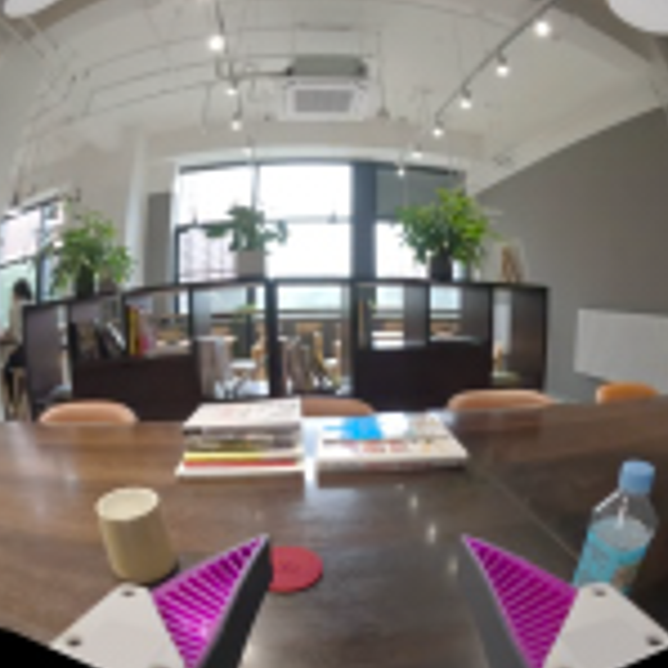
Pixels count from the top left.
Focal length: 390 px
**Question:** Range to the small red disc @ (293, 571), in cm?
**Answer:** 38.4 centimetres

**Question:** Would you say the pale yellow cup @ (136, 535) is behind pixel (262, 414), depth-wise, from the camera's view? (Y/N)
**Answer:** N

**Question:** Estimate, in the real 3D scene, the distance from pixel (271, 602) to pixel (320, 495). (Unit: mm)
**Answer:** 261 millimetres

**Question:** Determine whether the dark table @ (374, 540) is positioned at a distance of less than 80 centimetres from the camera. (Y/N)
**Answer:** Y

